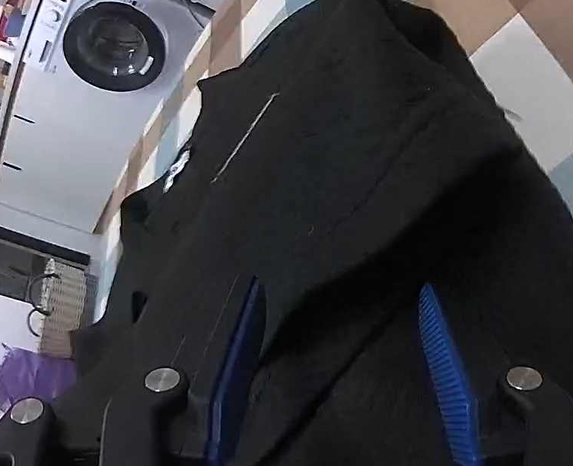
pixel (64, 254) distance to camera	308 cm
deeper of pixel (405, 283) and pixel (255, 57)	pixel (255, 57)
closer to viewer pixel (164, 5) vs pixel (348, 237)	pixel (348, 237)
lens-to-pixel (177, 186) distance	40 cm
